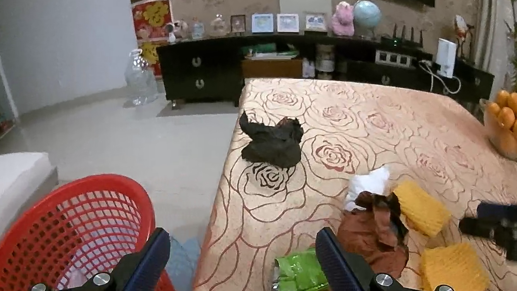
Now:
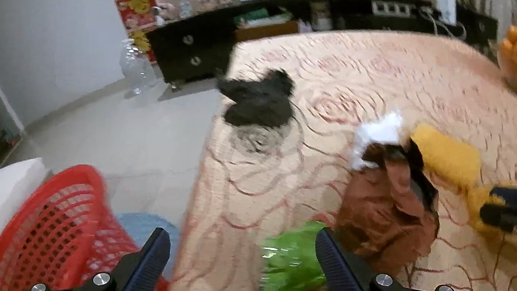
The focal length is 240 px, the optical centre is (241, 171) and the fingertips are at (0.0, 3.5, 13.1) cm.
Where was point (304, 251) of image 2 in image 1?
[309, 268]
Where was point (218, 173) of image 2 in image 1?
[235, 200]
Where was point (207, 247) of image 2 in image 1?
[226, 260]
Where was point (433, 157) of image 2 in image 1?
[409, 207]
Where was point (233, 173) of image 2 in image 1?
[248, 202]
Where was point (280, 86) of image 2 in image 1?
[293, 133]
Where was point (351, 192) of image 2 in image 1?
[345, 227]
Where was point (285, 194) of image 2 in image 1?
[290, 224]
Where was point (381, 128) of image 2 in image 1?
[371, 180]
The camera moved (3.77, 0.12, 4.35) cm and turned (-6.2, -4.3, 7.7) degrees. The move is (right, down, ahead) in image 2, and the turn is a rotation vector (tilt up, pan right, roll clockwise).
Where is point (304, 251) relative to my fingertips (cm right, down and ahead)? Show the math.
In image 1: (309, 268)
Lens distortion: too large to triangulate
Depth ~ 13.1 cm
Right of the camera ~ 3.7 cm
Down from the camera ~ 4.7 cm
Offset = (right, down, depth) - fingertips = (3.7, 4.7, 13.1) - (0.0, 3.5, 13.1) = (3.7, 1.2, 0.0) cm
Between the fingers? maybe
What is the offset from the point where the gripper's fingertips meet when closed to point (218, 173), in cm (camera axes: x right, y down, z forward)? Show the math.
In image 1: (235, 200)
Lens distortion: small
With the camera's turn undone = (235, 200) rotated by (6.2, 4.3, -7.7) degrees = (255, 173)
Disparity in x = 255 - 218 = 37 px
Pixels from centre = 255 - 241 = 14 px
Depth = (focal length * move right - pixels from centre * move ahead) / disparity = (240 * 3.77 - 14 * 4.35) / 37 = (904.8 - 60.9) / 37 = 843.9 / 37 = 22.8 cm
Right of the camera = (x - centre x) * depth / focal length = (218 - 241) * 22.8 / 240 = -2.2 cm
Down from the camera = (y - centre y) * depth / focal length = (173 - 171) * 22.8 / 240 = 0.2 cm
Offset = (right, down, depth) - fingertips = (-2.2, 0.2, 22.8) - (0.0, 3.5, 13.1) = (-2.2, -3.3, 9.7) cm
Between the fingers? no
